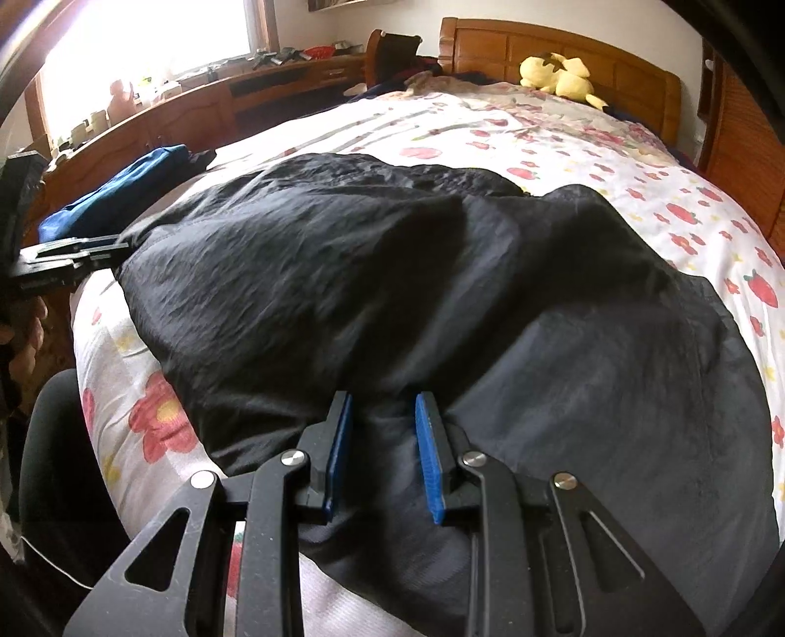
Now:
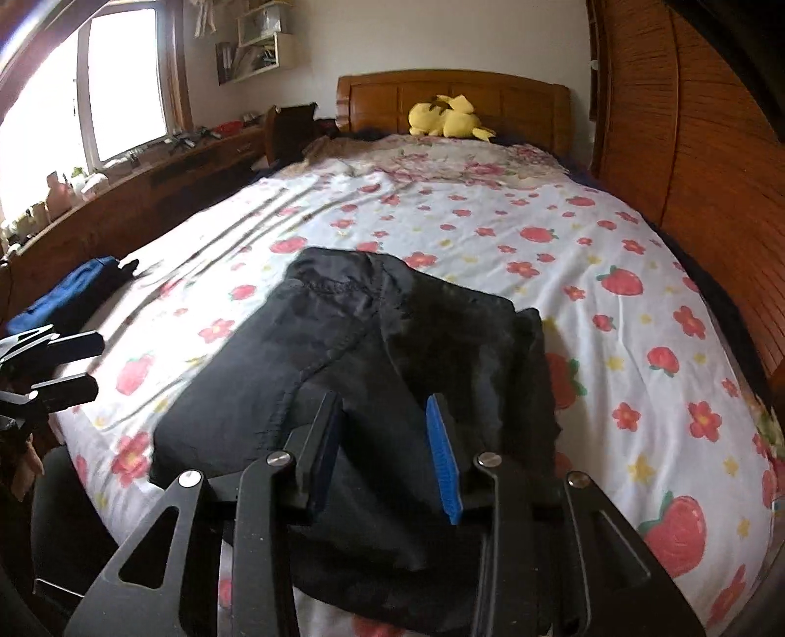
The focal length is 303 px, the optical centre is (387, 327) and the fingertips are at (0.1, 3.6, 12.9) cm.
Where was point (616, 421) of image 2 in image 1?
[773, 434]
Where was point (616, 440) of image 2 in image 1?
[772, 455]
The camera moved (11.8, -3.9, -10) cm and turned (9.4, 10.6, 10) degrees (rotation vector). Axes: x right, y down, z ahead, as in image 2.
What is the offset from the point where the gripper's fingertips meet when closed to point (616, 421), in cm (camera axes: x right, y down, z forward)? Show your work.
Same point in image 1: (773, 434)
Lens distortion: too large to triangulate
Estimated depth ≈ 21.8 cm
Right of the camera ≈ 21.9 cm
Down from the camera ≈ 9.0 cm
From the fingertips = (right, down, depth) - fingertips = (21.9, 9.0, 21.8) - (0.1, 3.6, 12.9) = (21.8, 5.4, 8.9) cm
Between the fingers? no
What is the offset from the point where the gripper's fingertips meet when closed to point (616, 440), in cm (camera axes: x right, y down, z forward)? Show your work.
Same point in image 1: (772, 455)
Lens distortion: too large to triangulate
Estimated depth ≈ 20.3 cm
Right of the camera ≈ 20.9 cm
Down from the camera ≈ 10.3 cm
From the fingertips = (right, down, depth) - fingertips = (20.9, 10.3, 20.3) - (0.1, 3.6, 12.9) = (20.8, 6.7, 7.4) cm
Between the fingers? no
